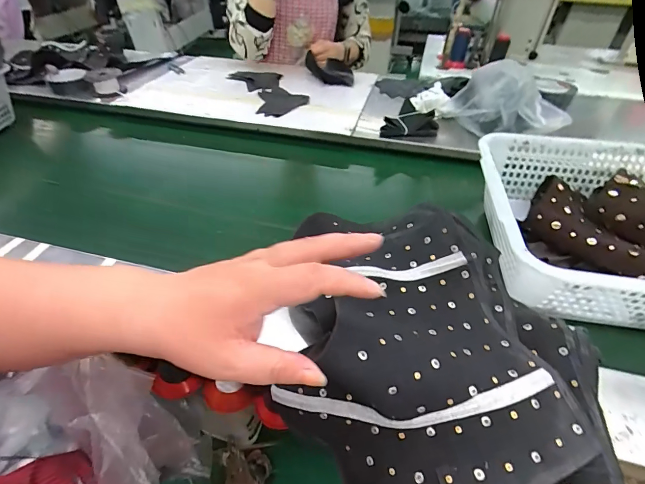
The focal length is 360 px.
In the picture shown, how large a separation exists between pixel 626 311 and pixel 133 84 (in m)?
0.996

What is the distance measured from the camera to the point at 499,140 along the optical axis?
54.2 centimetres

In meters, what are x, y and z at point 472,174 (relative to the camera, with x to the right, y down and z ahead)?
(0.283, -0.128, 0.669)

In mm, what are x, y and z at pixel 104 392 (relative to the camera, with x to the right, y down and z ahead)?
(-267, 185, 435)

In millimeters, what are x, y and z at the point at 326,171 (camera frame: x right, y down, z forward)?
(9, -146, 730)

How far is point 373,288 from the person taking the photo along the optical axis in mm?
215

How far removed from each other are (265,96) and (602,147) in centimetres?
67.3

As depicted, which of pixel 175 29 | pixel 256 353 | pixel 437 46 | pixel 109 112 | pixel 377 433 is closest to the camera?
pixel 256 353

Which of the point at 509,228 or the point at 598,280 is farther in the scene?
the point at 509,228

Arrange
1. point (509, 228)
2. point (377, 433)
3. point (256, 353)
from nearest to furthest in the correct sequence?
point (256, 353) → point (377, 433) → point (509, 228)

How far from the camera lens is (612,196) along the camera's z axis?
48.1 centimetres

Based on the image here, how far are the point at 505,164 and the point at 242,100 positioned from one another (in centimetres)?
56.1

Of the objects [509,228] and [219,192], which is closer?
[509,228]

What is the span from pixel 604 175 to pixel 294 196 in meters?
0.557

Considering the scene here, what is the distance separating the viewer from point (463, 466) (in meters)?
0.272

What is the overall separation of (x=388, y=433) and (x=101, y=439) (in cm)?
36.5

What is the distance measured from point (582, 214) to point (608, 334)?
170 millimetres

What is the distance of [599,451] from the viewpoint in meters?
0.275

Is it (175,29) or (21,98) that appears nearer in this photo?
(21,98)

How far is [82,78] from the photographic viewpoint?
807 mm

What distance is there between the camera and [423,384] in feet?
0.901

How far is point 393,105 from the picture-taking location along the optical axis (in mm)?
934

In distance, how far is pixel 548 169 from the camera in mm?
559
